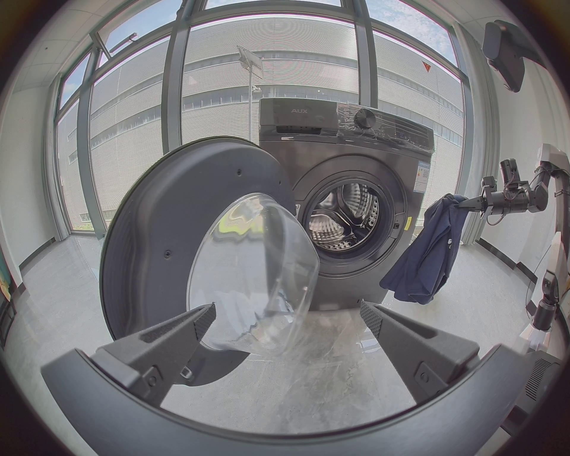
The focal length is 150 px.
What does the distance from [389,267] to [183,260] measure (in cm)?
71.4

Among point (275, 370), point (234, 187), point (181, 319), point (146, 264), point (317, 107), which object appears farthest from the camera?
point (275, 370)

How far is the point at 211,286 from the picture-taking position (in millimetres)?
171

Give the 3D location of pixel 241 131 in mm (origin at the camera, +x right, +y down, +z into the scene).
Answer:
(-323, -722, 1024)

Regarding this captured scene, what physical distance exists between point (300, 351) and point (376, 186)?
2.210 ft

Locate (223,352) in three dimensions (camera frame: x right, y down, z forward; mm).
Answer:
(-106, 219, 214)

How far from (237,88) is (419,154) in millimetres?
1234

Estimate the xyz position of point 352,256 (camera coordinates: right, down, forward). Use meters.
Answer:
(0.267, 0.111, 0.566)

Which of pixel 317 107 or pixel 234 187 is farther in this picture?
pixel 317 107

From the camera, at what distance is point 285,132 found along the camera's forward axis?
37.6 centimetres

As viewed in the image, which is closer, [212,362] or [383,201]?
[212,362]

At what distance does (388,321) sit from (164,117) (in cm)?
145.5

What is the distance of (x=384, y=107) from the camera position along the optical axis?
0.896m

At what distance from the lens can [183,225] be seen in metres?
0.131

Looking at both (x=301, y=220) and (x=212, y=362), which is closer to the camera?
(x=212, y=362)

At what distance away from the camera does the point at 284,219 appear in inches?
10.99

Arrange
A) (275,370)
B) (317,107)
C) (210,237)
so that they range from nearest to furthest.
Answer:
(210,237), (317,107), (275,370)

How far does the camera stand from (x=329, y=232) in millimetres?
778

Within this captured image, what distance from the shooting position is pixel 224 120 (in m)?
0.982

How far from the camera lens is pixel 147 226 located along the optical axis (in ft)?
0.327

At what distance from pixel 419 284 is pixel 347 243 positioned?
13.53 inches

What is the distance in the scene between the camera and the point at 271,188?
0.282 m

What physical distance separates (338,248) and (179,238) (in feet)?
2.000
